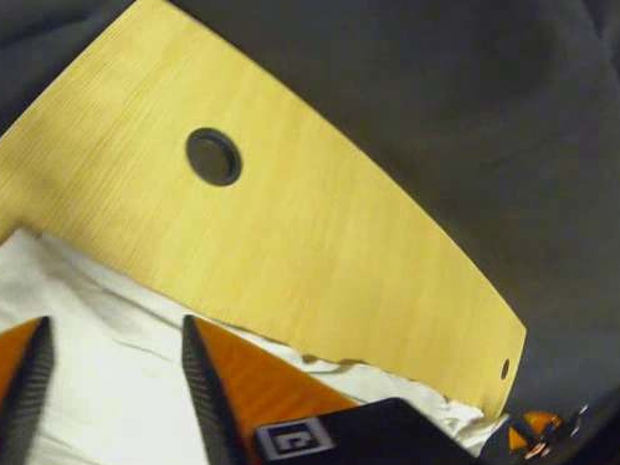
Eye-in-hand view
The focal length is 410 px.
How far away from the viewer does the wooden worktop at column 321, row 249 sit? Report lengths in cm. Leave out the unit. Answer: 39.7
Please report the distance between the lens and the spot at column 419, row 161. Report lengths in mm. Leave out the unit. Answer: 504
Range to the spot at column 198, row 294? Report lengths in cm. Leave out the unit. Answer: 28.7
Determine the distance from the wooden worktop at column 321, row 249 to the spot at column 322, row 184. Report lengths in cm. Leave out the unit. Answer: 7.8
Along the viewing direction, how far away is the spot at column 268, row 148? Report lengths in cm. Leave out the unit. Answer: 37.8
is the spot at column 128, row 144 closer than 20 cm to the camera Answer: no
